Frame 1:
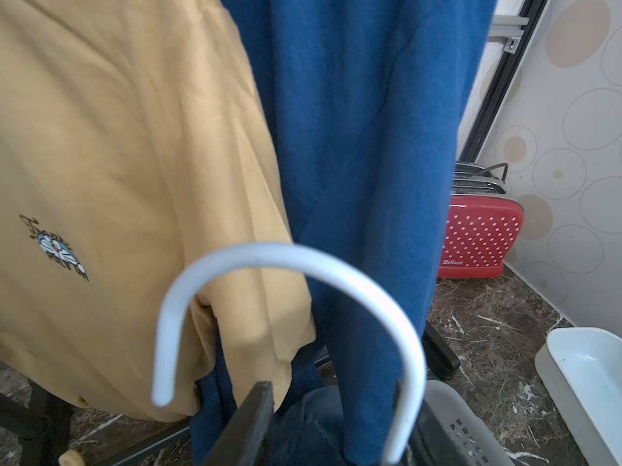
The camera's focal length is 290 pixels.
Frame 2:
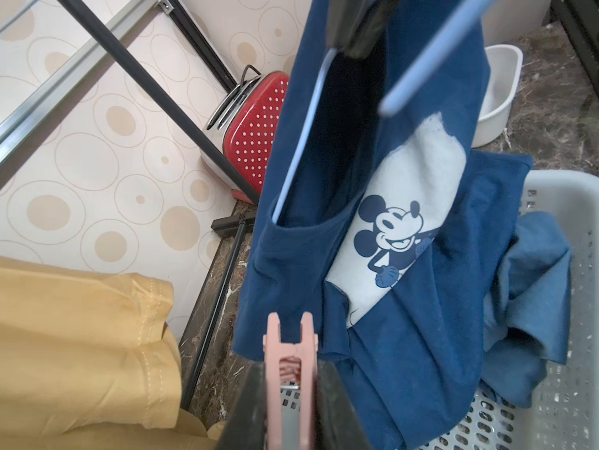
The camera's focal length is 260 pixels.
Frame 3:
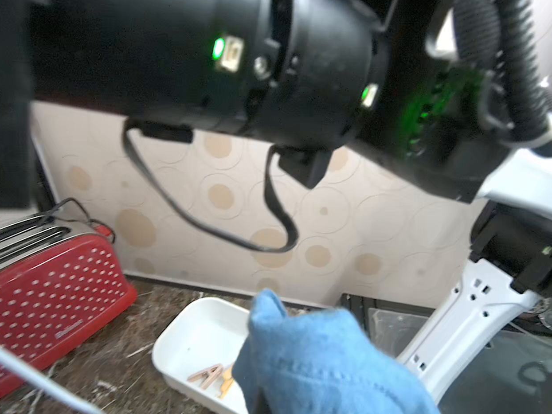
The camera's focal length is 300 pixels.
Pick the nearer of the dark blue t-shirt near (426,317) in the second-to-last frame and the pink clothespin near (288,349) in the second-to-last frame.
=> the pink clothespin
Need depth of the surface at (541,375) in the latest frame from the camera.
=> 54 centimetres
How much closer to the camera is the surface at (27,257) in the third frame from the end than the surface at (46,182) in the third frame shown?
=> 49 centimetres
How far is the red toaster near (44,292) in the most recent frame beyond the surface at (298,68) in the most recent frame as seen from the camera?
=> 40 centimetres
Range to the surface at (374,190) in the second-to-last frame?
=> 24 centimetres
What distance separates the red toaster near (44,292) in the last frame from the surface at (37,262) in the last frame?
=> 5 centimetres
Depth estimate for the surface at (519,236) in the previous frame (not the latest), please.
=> 23 centimetres
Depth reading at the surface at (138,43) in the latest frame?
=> 7 centimetres
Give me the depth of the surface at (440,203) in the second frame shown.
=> 23 centimetres
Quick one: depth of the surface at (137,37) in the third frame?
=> 7 centimetres
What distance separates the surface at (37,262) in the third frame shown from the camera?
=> 48 centimetres
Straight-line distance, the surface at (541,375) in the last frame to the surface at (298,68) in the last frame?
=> 76 centimetres
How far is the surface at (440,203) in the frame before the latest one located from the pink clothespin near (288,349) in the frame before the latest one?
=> 19 centimetres
